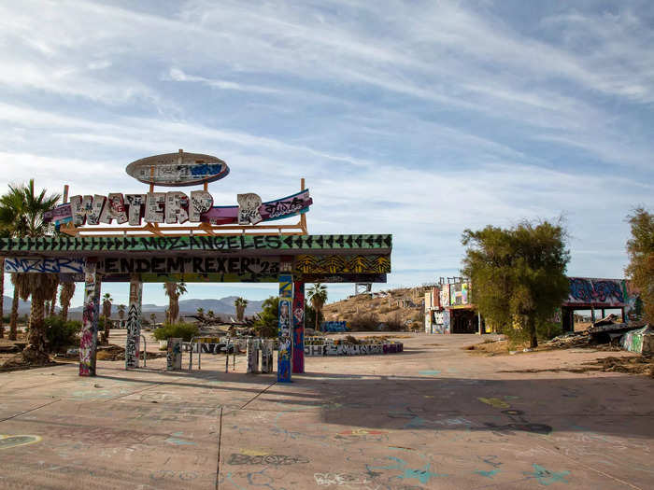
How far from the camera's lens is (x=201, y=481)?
223 inches

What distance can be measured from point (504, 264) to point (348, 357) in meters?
10.3

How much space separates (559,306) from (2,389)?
24789mm

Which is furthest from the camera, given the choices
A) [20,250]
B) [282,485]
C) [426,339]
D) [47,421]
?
[426,339]

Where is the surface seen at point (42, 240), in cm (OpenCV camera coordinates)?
(-899, -15, 1442)

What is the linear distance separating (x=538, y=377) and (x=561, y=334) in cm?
1745

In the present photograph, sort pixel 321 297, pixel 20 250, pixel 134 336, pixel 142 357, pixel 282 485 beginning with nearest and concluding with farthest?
pixel 282 485 → pixel 20 250 → pixel 134 336 → pixel 142 357 → pixel 321 297

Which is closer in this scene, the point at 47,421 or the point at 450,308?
the point at 47,421

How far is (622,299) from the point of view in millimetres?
50438

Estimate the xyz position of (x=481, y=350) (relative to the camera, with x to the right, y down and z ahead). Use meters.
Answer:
(10.00, 6.83, 29.53)

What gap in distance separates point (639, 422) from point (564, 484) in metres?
4.48

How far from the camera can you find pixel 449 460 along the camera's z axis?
670cm

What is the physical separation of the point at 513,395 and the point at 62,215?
1515cm

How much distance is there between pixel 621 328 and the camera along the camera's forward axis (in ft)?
82.5

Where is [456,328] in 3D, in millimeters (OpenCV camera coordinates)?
(17533, 11266, 61844)

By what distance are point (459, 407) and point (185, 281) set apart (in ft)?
35.2

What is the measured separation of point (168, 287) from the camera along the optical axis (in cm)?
4972

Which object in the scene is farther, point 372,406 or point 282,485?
point 372,406

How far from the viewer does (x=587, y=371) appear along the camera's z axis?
49.6 ft

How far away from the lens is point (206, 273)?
50.5 ft

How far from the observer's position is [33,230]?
2088cm

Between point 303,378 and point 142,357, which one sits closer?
point 303,378

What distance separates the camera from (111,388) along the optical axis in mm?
12633
